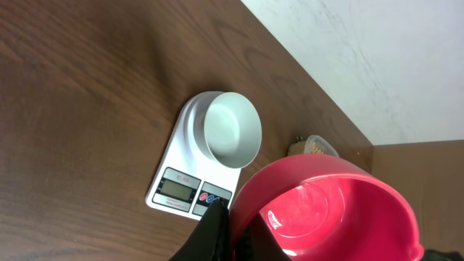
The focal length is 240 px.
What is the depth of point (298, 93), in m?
0.647
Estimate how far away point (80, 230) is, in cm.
28.9
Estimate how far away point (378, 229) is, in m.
0.108
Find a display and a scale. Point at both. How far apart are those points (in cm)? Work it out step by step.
Display: pixel (175, 189), depth ≈ 35.9 cm
Scale: pixel (193, 180), depth ≈ 38.0 cm
Gap across the image ≈ 2.7 cm
Depth gap = 38.0 - 35.9 = 2.1 cm
Distance = √(gap across the image² + depth gap²) = √(2.7² + 2.1²) = 3.4 cm
